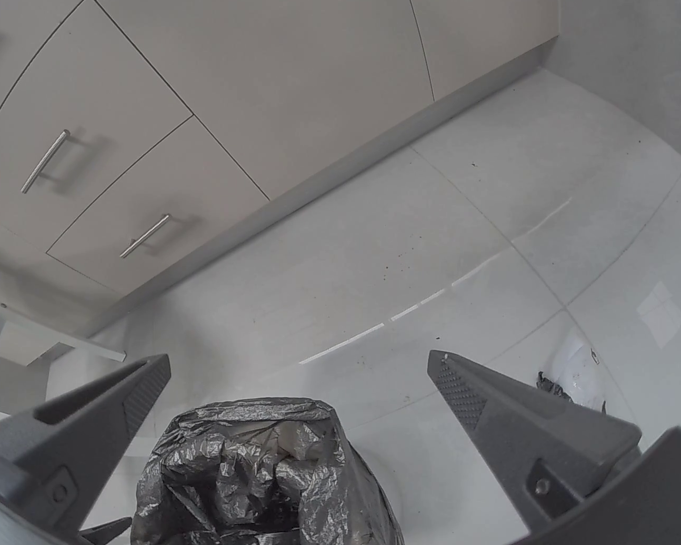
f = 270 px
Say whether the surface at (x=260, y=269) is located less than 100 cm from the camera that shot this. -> Yes.
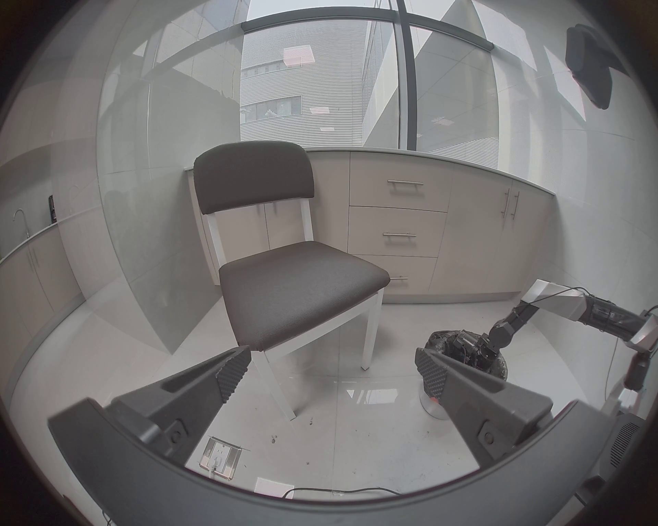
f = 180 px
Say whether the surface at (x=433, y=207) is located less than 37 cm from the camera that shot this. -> No.
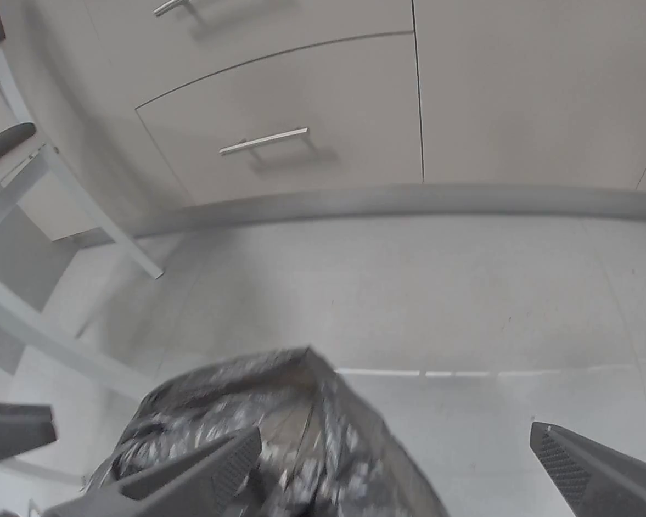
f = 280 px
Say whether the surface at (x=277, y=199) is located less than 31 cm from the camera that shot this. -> No.
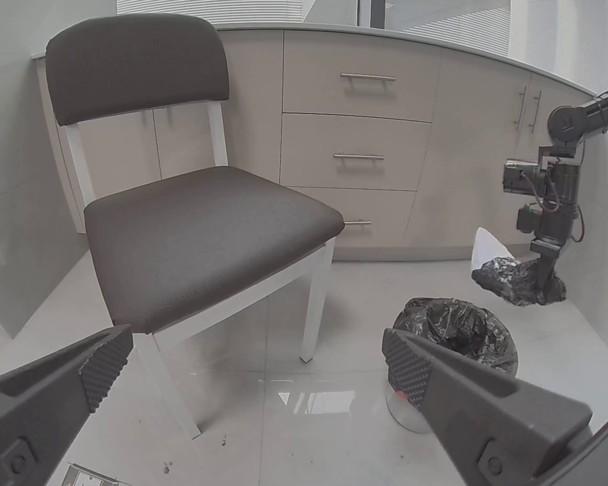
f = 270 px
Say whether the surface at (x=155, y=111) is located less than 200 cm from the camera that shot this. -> Yes.
